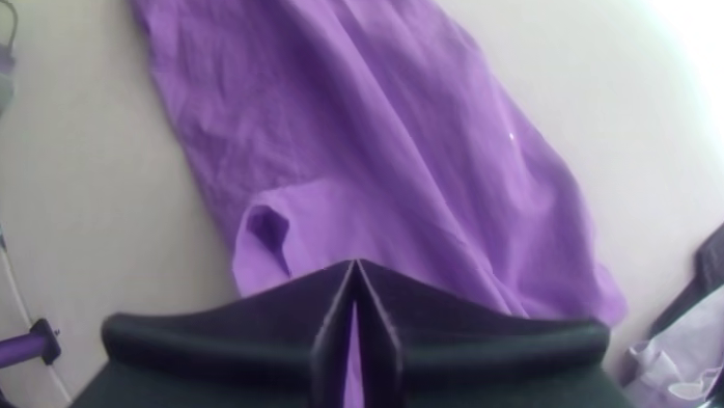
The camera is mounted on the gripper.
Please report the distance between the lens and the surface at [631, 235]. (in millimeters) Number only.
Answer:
222
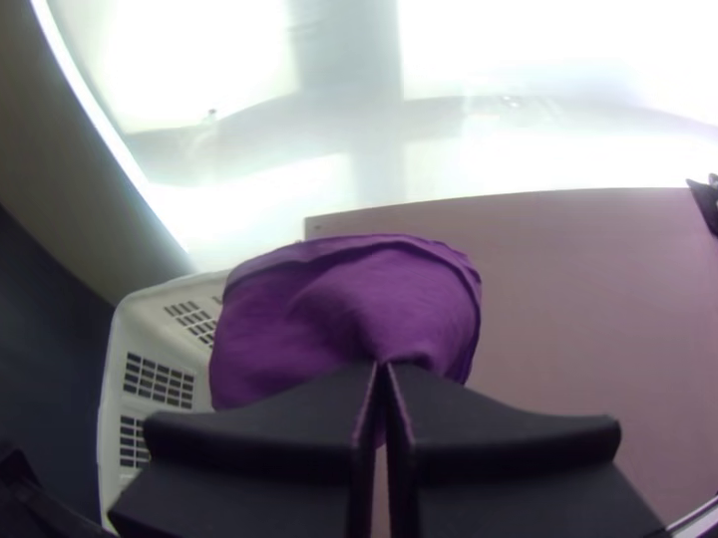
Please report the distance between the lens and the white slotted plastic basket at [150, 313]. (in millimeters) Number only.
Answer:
587
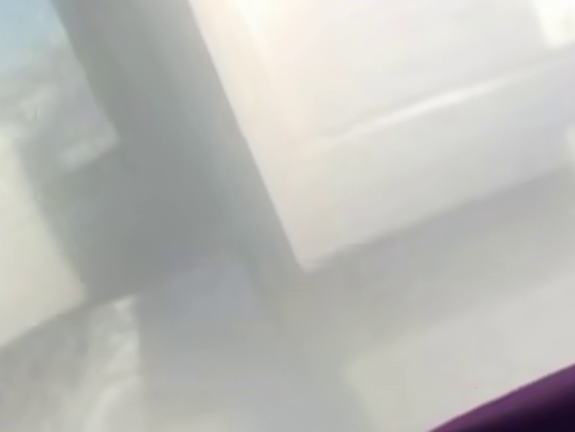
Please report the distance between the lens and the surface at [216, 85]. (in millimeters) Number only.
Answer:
482
